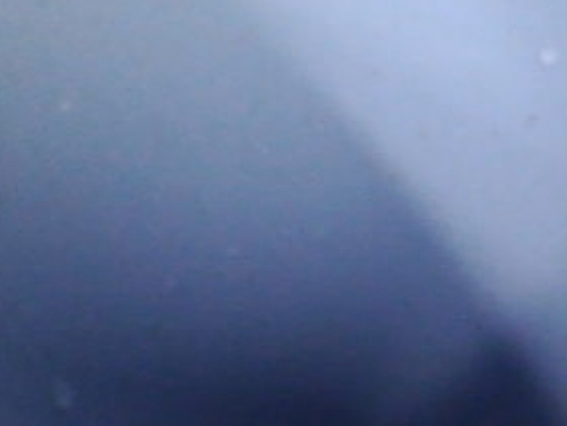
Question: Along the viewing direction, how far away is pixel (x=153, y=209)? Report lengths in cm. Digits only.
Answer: 10.8

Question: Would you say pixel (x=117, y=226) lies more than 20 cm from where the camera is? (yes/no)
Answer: No

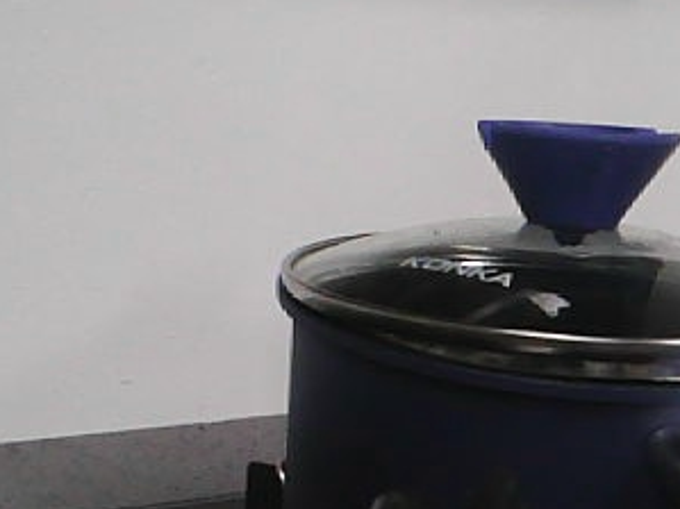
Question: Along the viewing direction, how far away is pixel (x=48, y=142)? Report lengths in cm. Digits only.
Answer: 53.4

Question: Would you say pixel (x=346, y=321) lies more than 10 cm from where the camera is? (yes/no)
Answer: Yes

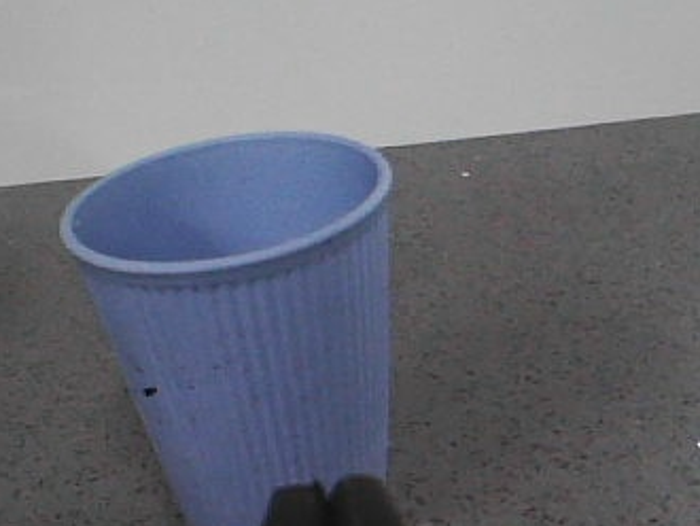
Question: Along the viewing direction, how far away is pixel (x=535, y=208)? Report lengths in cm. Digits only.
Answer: 47.5

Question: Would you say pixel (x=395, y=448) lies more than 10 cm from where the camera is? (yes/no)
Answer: Yes

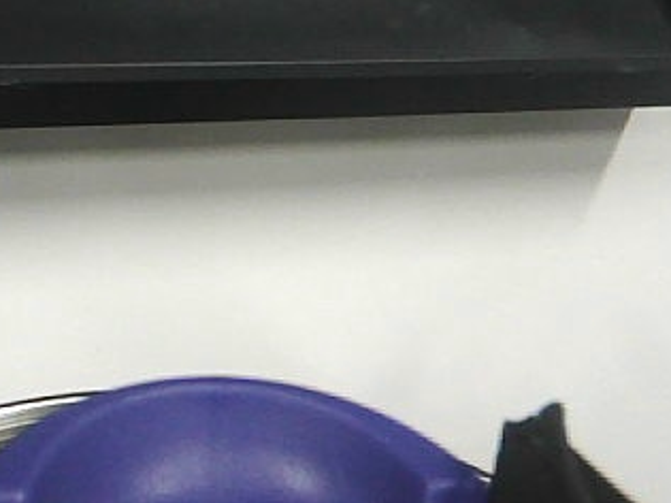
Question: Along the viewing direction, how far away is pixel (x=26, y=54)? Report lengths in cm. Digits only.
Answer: 34.6

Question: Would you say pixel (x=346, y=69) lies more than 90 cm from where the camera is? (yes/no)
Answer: No

